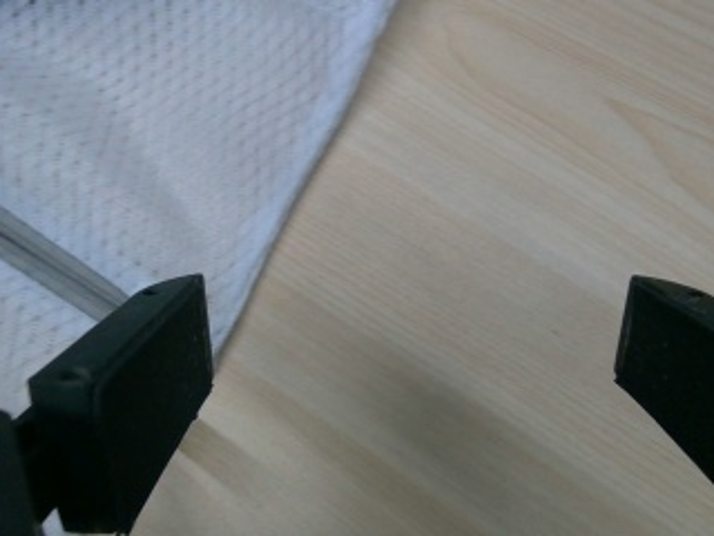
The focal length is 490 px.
estimated 3D distance, the spot at pixel [409, 255] to the bag at [101, 144]: 11.7 centimetres
the bag at [101, 144] depth: 17.6 centimetres
distance camera to the spot at pixel [648, 197]: 16.5 centimetres
the spot at pixel [322, 309] z-depth: 15.9 centimetres
depth to the spot at pixel [375, 103]: 17.7 centimetres
the spot at pixel [538, 282] camera range: 16.0 centimetres
the spot at pixel [574, 434] z-depth: 14.8 centimetres
the spot at pixel [409, 255] camera distance: 16.3 centimetres
